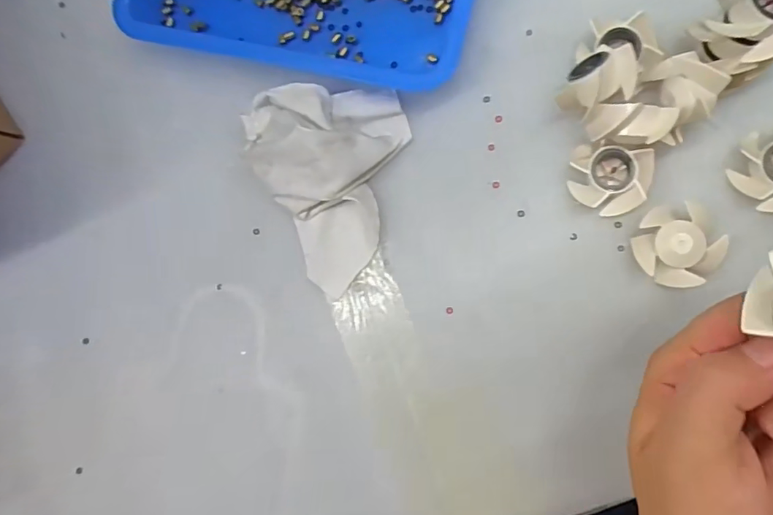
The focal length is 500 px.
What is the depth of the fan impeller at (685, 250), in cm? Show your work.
Edge pixels: (642, 218), (705, 281)
Real size ≈ 4.7 cm
Size in the image = √((705 − 642)² + (281 − 218)²) = 89 px
Depth = focal length × real size / size in the image = 500 × 4.7 / 89 = 26.4 cm
